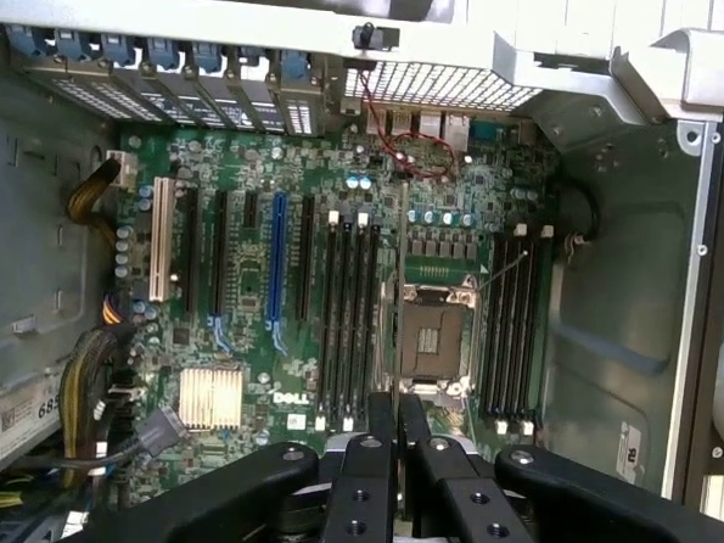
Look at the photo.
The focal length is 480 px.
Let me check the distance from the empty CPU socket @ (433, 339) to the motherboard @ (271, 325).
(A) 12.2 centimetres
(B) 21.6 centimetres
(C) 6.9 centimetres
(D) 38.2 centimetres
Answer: A
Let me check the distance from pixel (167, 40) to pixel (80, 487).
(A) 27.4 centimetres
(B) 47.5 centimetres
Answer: A
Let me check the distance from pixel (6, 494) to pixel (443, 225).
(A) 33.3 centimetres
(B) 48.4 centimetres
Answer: A
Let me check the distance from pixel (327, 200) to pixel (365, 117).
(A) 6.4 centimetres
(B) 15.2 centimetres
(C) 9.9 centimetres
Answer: A
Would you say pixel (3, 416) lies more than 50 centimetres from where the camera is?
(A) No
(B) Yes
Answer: A
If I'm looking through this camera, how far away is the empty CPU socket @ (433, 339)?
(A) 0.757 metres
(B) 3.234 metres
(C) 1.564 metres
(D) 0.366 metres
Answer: D
